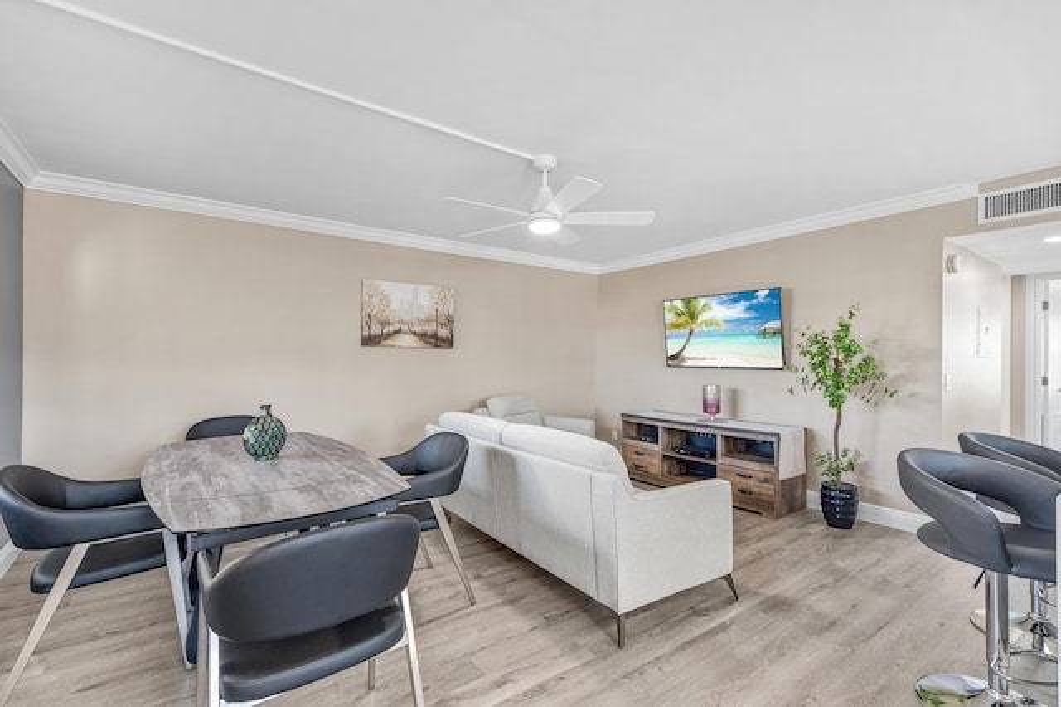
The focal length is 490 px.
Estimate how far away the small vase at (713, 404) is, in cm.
464.5
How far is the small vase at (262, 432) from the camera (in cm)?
245.5
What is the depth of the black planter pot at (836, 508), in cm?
362.7
